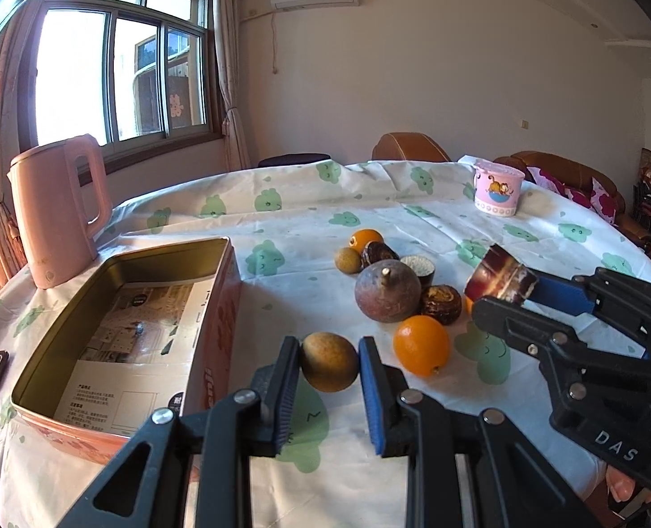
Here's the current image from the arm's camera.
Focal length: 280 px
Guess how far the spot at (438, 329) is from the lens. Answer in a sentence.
I'd estimate 0.154 meters.

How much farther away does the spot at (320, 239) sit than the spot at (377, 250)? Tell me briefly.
Estimated 0.082 meters.

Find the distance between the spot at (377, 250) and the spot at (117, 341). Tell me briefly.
Best guess: 0.252 meters.

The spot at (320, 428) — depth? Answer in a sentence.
It's 0.128 meters away.

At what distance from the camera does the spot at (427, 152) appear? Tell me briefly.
Roughly 1.317 meters.

